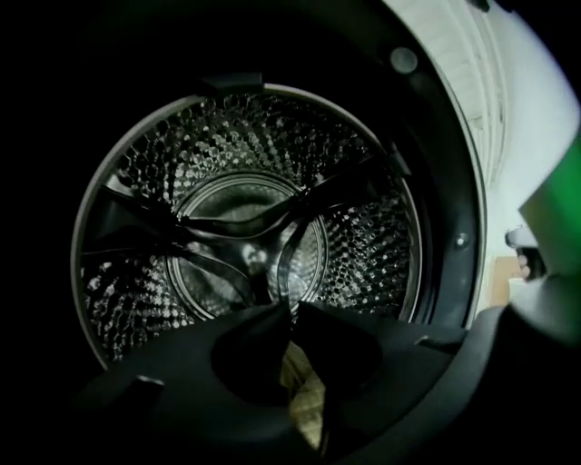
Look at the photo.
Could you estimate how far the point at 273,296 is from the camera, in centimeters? approximately 42.3 cm
